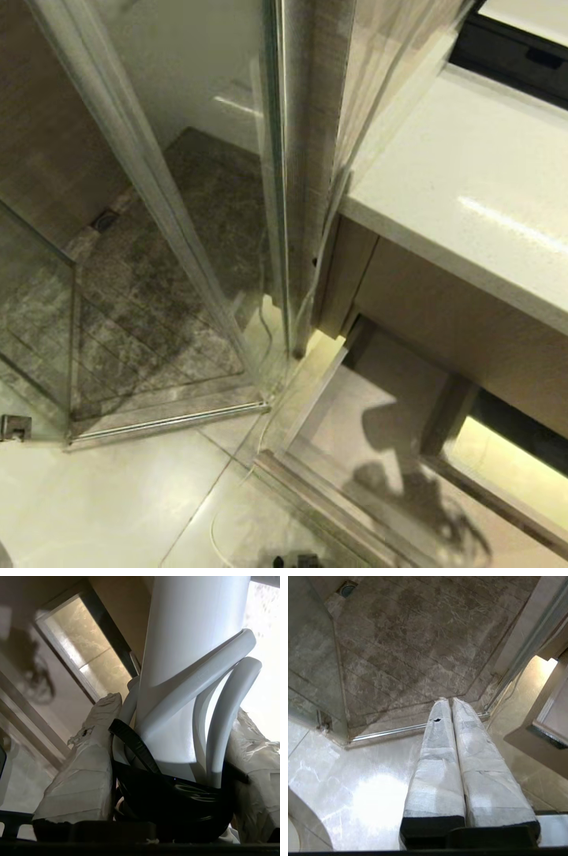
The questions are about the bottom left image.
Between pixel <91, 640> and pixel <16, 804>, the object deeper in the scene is pixel <16, 804>.
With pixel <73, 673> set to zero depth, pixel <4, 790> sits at 28.9 centimeters.
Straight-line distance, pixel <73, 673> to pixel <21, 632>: 16.7 centimeters.
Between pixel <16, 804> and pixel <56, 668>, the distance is 67.6 centimeters.
